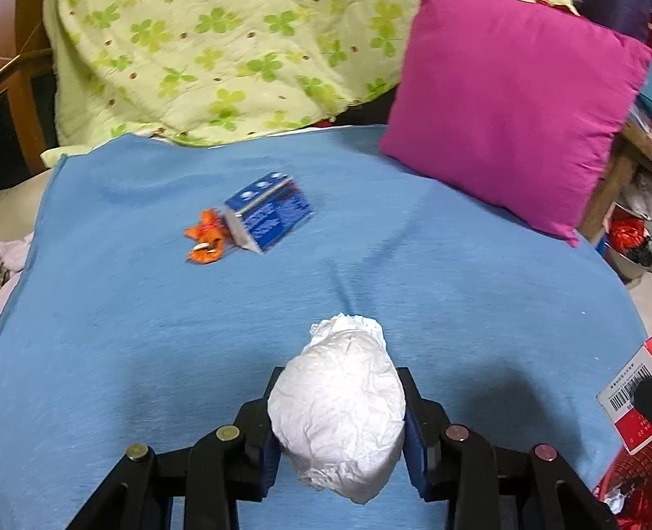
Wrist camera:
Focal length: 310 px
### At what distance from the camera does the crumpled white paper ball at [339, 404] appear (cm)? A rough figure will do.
It's roughly 8 centimeters from the lens.

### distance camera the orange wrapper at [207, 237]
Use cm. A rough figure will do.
33 centimeters or so.

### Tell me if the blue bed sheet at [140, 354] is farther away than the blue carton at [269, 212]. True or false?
false

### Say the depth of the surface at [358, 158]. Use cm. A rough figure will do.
It's roughly 55 centimeters from the lens.

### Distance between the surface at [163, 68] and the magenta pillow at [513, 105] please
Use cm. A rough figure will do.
It comes to 82 centimeters.

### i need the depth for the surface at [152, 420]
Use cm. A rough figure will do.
That's 20 centimeters.

